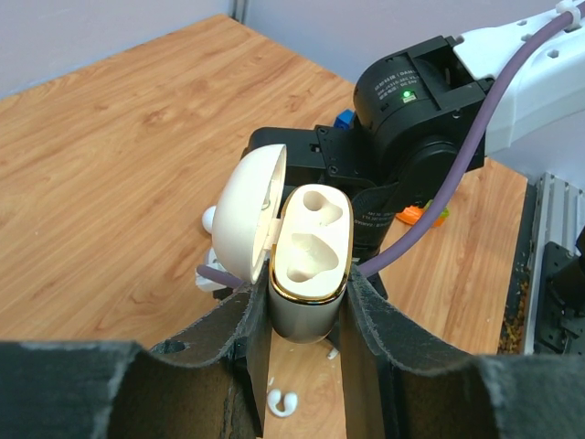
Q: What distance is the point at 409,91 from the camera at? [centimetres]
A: 22.4 centimetres.
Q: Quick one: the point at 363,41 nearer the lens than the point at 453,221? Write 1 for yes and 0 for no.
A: 0
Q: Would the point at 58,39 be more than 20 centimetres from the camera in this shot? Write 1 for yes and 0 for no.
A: 1
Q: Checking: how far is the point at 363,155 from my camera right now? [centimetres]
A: 26.1 centimetres.
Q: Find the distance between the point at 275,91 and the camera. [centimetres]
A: 70.3 centimetres.
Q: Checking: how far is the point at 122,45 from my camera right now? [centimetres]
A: 66.7 centimetres.
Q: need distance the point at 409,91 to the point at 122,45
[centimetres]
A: 60.4 centimetres.
